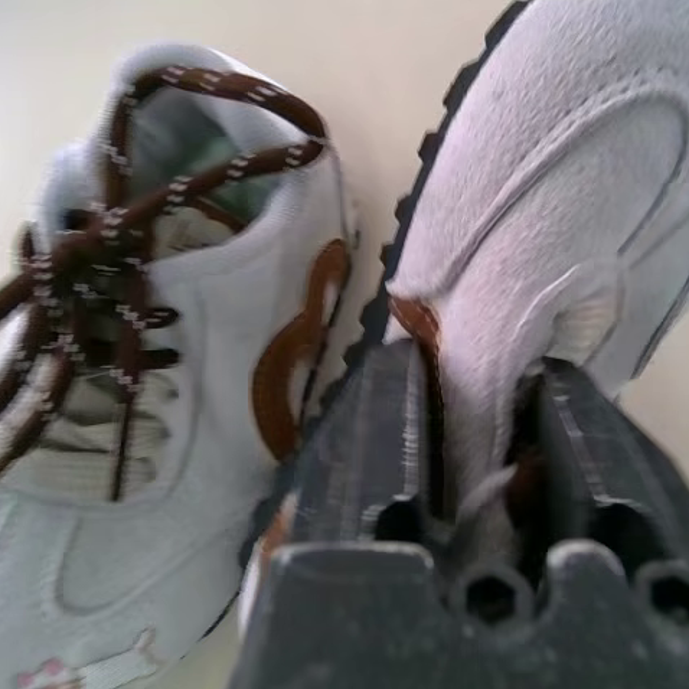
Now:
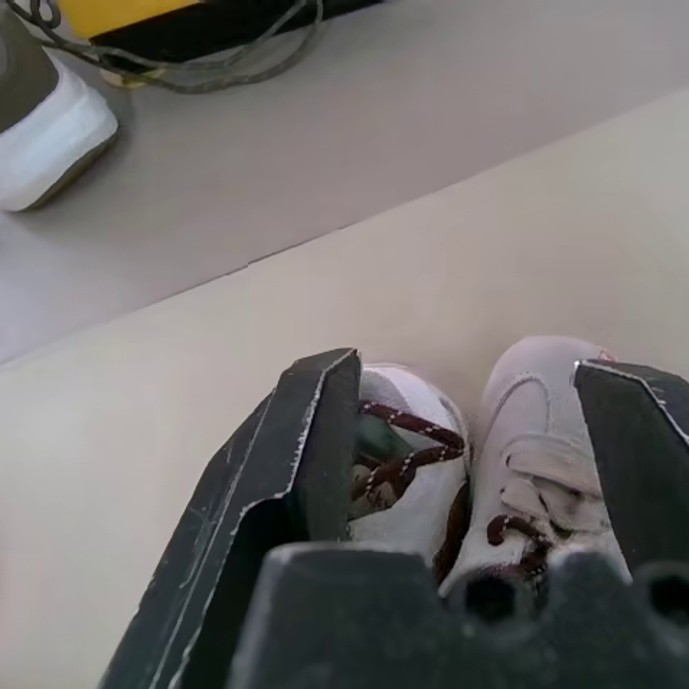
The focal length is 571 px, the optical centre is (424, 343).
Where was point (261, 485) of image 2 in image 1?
on the gripper
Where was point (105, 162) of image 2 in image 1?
out of view
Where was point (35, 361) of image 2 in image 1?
out of view
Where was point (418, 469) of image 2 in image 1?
[270, 178]
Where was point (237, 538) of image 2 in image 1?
on the gripper
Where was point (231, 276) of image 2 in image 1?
out of view
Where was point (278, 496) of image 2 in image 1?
on the gripper
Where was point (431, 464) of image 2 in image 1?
[292, 175]
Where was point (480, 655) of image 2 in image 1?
on the gripper
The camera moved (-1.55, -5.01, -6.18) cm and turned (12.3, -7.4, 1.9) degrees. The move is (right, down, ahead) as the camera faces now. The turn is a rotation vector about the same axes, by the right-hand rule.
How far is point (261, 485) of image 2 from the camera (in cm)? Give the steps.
Match in image 1: it moves with the camera, so can't triangulate
Estimated depth ≈ 6.5 cm
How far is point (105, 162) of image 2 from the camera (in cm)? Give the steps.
Match in image 1: out of view, so can't triangulate
Estimated depth ≈ 34.3 cm
